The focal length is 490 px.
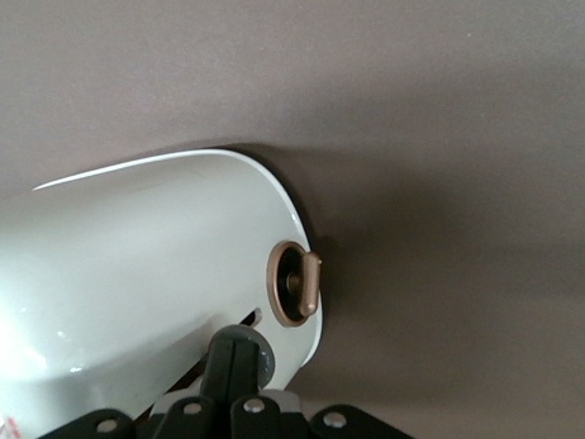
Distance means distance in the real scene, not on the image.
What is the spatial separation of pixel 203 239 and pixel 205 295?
0.02m

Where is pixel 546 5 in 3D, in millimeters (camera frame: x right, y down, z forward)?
(98, -83, 188)

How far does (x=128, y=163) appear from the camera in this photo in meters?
0.29

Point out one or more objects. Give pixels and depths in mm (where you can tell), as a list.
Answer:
- brown ring-shaped dial (293, 284)
- small grey round button (265, 359)
- toaster (117, 270): 154 mm

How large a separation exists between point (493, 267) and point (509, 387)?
6.3 cm

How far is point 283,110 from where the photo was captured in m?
0.25

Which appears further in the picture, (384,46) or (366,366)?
(366,366)

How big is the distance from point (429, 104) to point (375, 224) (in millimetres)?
64

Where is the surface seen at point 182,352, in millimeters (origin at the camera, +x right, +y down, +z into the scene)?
(-37, 45, 163)

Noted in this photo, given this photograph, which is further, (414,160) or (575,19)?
(414,160)

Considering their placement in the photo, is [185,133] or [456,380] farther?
[185,133]

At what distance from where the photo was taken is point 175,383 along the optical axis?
161 mm

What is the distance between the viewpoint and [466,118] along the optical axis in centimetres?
21.3

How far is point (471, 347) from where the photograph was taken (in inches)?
9.61

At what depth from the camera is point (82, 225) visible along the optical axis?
0.16 m

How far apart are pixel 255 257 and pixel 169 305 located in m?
0.06

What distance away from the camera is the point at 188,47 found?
0.846 ft

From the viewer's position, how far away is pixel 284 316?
8.45 inches
